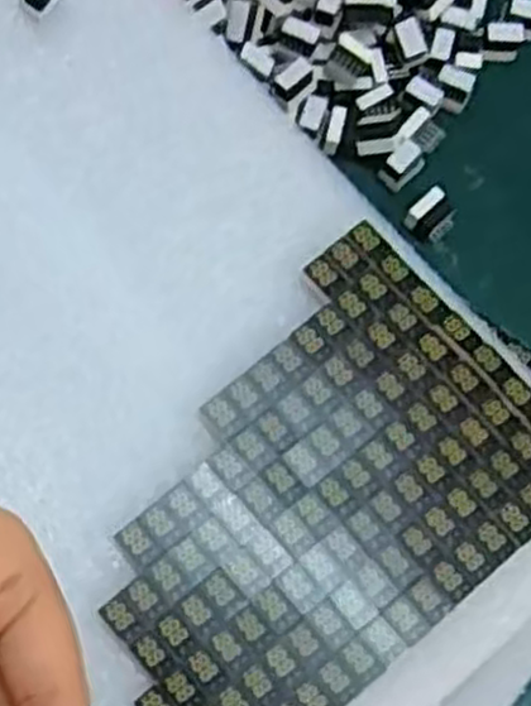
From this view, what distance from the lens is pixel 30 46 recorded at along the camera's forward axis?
11.95 inches

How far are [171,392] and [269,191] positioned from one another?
69mm

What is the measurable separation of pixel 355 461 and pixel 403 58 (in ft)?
0.466

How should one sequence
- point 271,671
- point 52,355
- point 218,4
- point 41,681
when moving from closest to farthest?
point 41,681 → point 271,671 → point 52,355 → point 218,4

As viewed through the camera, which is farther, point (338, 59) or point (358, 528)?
point (338, 59)

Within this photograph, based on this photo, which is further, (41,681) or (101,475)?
(101,475)

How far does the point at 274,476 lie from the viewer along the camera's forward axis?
26.8 centimetres

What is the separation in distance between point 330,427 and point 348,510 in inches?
0.94

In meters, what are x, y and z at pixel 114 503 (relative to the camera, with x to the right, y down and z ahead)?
(-0.042, 0.042, 0.265)

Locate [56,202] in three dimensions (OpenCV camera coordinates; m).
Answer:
(-0.061, -0.043, 0.289)

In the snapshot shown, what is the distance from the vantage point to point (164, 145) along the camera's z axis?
301mm

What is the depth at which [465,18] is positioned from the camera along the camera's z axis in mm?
351

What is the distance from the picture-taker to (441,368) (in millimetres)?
284

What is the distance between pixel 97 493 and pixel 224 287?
7.0cm

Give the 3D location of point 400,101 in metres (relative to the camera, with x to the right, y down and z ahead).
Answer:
(0.042, -0.079, 0.339)

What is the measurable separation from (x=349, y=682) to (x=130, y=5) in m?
0.213

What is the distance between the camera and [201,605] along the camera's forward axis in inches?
9.98

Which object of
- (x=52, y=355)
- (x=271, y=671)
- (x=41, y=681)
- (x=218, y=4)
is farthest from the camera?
(x=218, y=4)

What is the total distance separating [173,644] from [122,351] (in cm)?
8.4

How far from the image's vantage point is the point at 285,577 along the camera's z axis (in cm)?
25.8

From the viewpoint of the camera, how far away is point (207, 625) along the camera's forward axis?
252 millimetres

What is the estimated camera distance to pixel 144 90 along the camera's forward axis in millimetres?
306

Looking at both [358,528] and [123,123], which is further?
[123,123]
